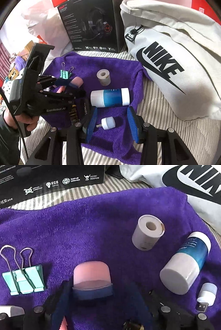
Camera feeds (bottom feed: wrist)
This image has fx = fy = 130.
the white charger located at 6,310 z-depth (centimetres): 8.3
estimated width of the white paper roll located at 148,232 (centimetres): 2.7
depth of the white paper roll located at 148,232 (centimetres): 12.3
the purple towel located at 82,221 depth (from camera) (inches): 5.8
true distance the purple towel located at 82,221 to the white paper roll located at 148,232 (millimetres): 73
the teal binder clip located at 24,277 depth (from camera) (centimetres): 10.8
